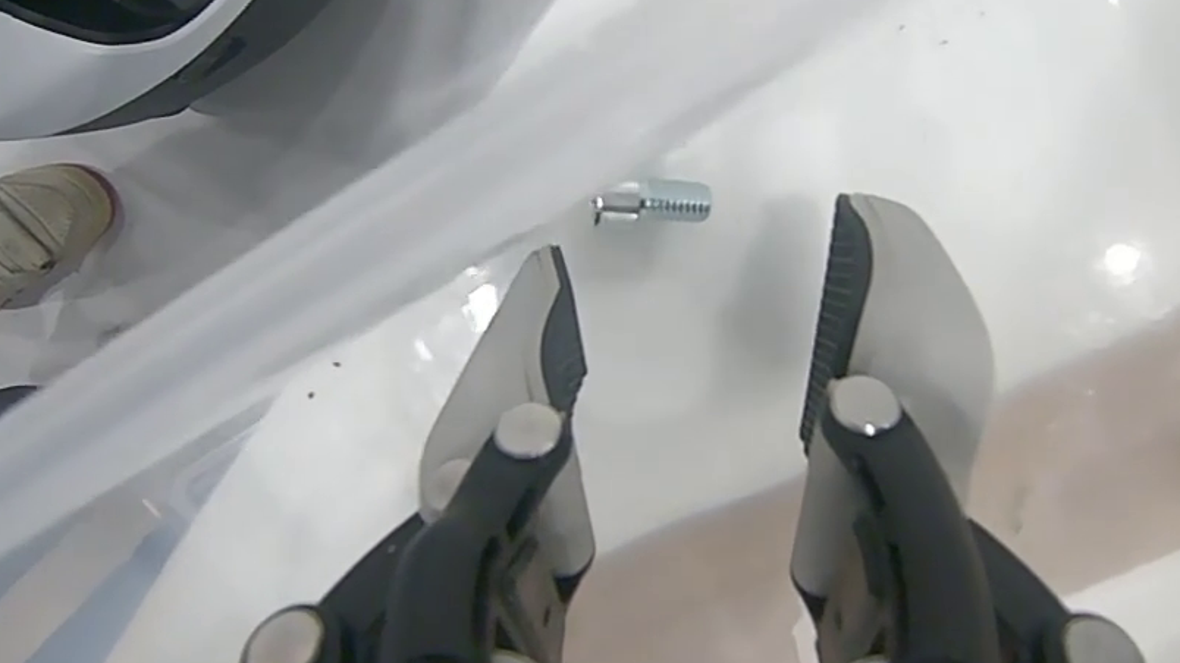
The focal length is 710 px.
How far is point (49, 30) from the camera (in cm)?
42.3
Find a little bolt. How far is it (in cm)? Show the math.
Pixel: (655, 204)
Edges: (591, 202), (710, 199)
Span in pixels = sqrt((710 - 591)^2 + (202 - 199)^2) = 119 px
Actual span: about 2.2 cm
Distance = focal length * actual span / span in pixels = 710 * 2.2 / 119 = 13.1 cm
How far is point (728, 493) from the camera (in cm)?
15.4
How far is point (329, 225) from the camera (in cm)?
13.5
